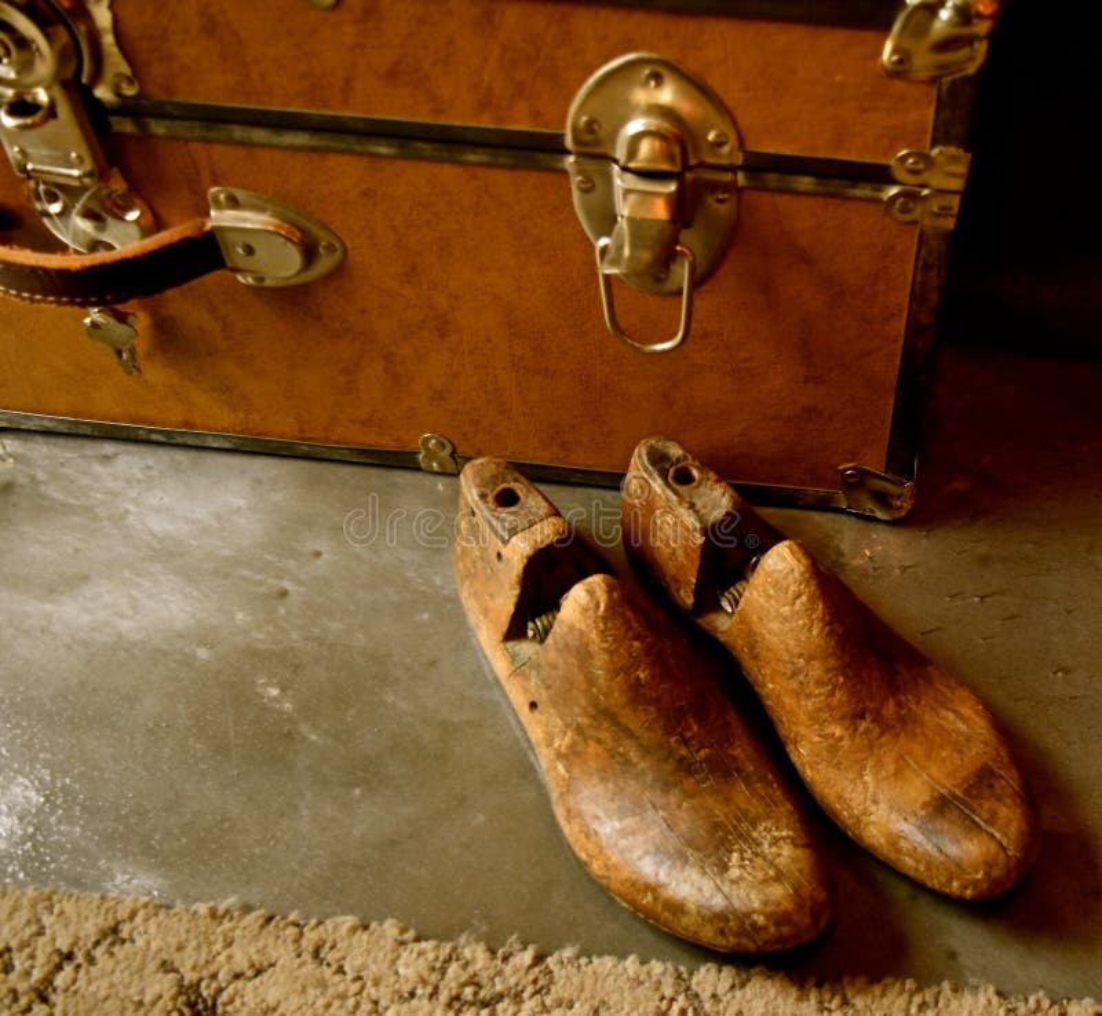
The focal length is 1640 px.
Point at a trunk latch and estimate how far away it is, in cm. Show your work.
Pixel: (652, 181)
Edge pixels: (641, 54), (666, 348)
Size in pixels = √((666 - 641)² + (348 - 54)²) = 295 px
Physical size ≈ 12.3 cm
Distance from the camera = focal length · physical size / size in pixels = 1640 · 12.3 / 295 = 68.4 cm
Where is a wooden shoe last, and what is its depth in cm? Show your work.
Pixel: (632, 731)
Edge pixels: (463, 471), (777, 946)
Size in pixels = √((777 - 463)² + (946 - 471)²) = 569 px
Physical size ≈ 23.2 cm
Distance from the camera = focal length · physical size / size in pixels = 1640 · 23.2 / 569 = 66.9 cm
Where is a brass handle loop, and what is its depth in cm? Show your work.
Pixel: (683, 300)
Edge pixels: (597, 277), (692, 317)
Size in pixels = √((692 - 597)² + (317 - 277)²) = 103 px
Physical size ≈ 4.5 cm
Distance from the camera = focal length · physical size / size in pixels = 1640 · 4.5 / 103 = 71.7 cm
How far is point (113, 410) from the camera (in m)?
0.85
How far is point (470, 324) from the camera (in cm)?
76.0
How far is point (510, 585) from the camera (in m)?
0.71
